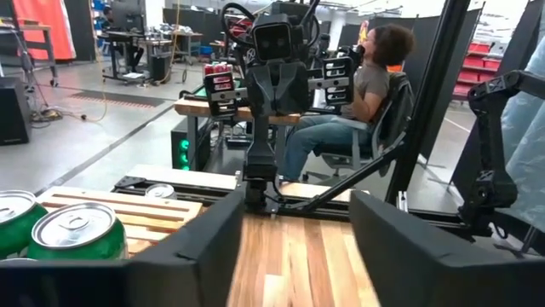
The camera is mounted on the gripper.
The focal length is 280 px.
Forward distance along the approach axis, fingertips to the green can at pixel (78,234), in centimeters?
8cm.

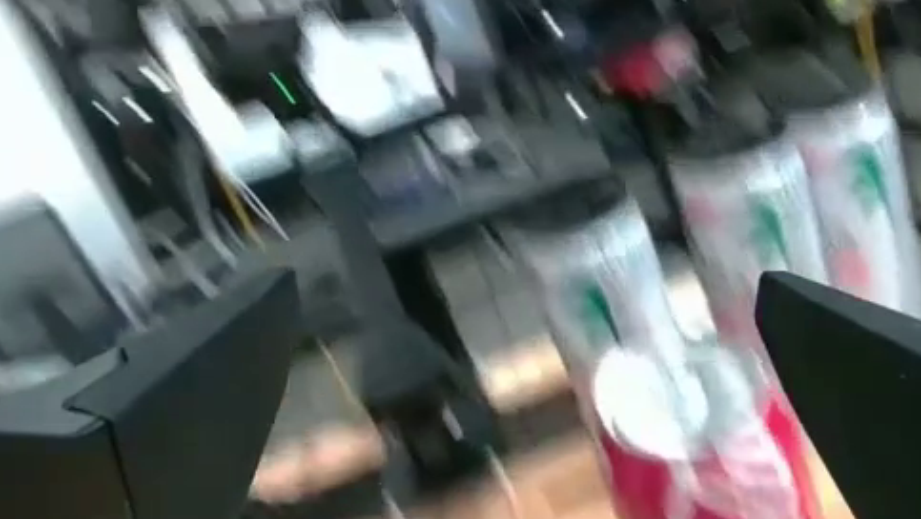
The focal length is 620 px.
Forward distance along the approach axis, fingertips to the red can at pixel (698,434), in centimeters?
6cm.

